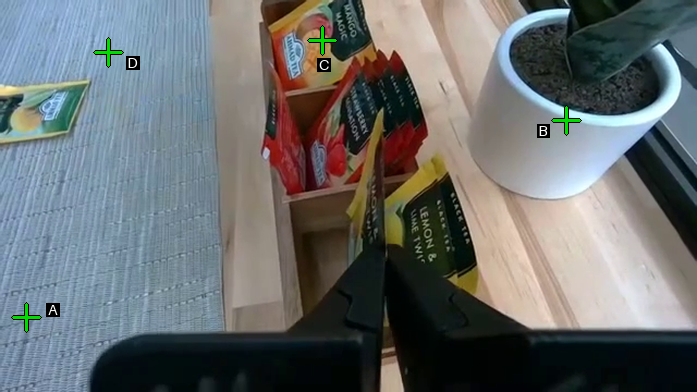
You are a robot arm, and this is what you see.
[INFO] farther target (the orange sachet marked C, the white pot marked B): orange sachet
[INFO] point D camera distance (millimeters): 322
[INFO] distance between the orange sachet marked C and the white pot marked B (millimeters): 149
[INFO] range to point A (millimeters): 196
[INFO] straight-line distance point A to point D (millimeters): 241
